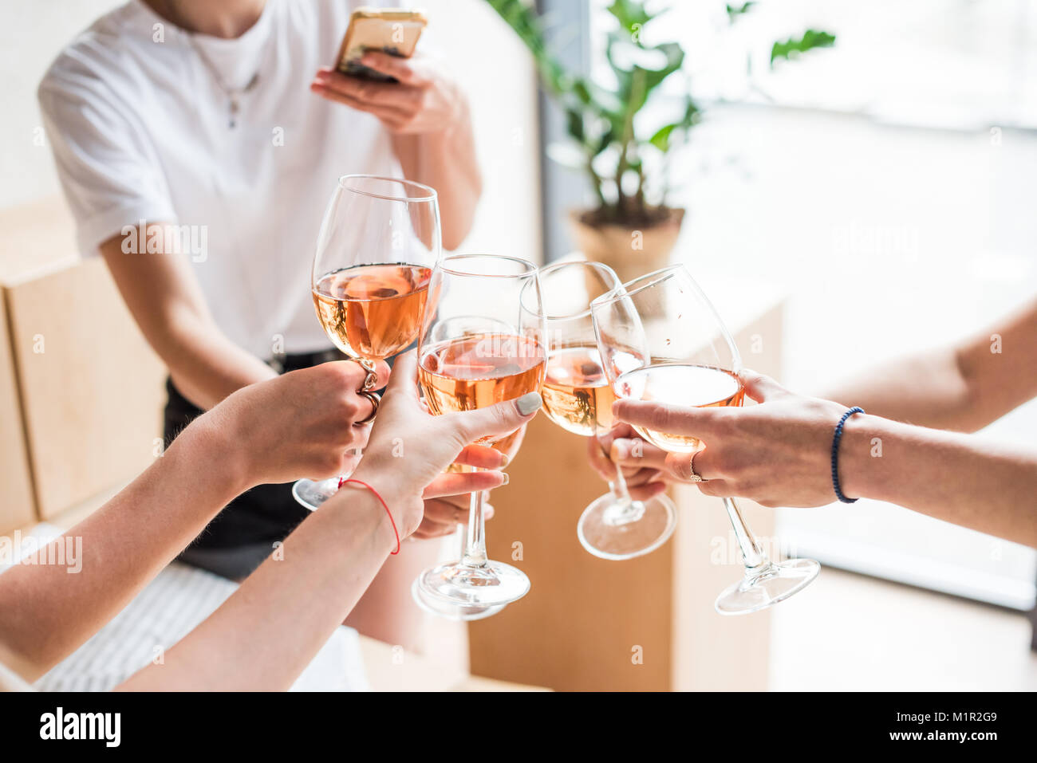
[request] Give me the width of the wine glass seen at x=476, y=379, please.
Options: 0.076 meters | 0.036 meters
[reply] 0.076 meters
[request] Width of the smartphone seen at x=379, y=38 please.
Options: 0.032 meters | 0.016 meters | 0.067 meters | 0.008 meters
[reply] 0.067 meters
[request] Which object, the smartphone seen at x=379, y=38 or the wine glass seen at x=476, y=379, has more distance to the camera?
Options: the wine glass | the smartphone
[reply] the smartphone
